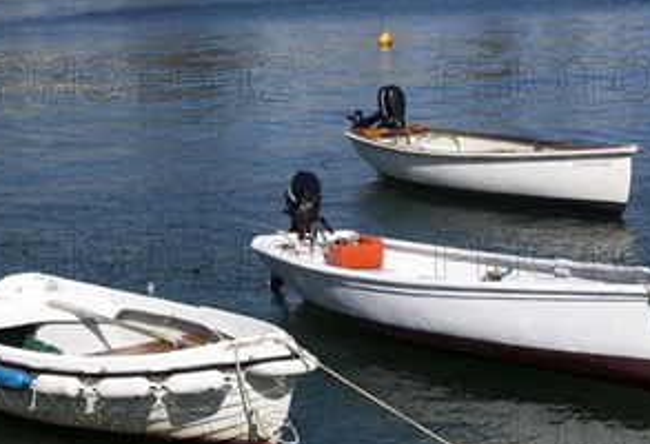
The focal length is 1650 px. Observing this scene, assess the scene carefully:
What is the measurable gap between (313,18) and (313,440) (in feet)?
148

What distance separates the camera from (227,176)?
31081mm

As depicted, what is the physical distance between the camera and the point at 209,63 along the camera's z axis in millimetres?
49065

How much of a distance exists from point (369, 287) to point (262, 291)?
3070mm

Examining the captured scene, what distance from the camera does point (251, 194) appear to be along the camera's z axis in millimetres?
29394

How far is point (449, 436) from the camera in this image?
1767 cm

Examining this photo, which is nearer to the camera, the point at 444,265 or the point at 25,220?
the point at 444,265

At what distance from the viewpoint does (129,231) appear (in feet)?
87.2

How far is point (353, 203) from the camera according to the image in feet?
96.7

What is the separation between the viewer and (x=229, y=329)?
1685cm

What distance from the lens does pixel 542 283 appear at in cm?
1905

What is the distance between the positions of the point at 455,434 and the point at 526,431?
758 mm

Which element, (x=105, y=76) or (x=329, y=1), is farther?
(x=329, y=1)

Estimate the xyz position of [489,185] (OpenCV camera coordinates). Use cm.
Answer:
(282, -63, 2871)

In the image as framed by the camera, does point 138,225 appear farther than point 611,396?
Yes

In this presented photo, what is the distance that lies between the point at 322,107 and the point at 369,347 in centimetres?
1988

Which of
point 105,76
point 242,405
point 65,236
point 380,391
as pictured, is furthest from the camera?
point 105,76

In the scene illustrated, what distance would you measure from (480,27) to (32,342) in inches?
1641

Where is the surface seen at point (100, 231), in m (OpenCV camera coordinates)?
(-3.62, 0.17, 26.56)

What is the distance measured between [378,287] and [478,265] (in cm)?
150

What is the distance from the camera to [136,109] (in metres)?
40.1

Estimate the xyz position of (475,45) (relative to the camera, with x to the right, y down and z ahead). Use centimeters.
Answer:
(477, -559, 5265)

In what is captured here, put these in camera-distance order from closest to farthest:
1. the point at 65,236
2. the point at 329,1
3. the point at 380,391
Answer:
the point at 380,391 < the point at 65,236 < the point at 329,1
